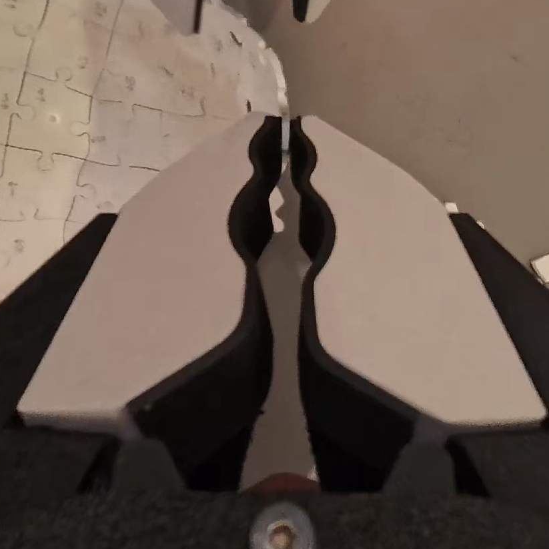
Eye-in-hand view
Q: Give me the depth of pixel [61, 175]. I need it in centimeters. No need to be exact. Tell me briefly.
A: Looking through the camera, pixel [61, 175] is about 19 centimeters away.
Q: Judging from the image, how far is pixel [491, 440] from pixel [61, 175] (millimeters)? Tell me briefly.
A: Between pixel [491, 440] and pixel [61, 175], the distance is 168 millimeters.
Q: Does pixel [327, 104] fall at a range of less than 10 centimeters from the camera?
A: no
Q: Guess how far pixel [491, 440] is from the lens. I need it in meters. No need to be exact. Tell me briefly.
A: Pixel [491, 440] appears at a camera distance of 0.07 meters.
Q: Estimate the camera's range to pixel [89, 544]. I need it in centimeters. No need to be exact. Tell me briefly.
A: In camera coordinates, pixel [89, 544] has a depth of 5 centimeters.
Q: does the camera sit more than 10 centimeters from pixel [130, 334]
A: no
